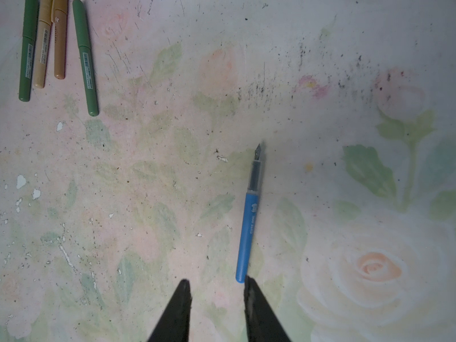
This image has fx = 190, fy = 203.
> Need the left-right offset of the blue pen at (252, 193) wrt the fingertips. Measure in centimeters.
right by 3.8
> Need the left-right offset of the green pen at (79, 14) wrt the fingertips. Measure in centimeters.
left by 16.6
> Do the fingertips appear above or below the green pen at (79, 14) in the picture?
below
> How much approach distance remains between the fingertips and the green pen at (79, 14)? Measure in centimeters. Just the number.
24.4
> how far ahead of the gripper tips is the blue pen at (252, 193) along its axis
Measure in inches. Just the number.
3.8
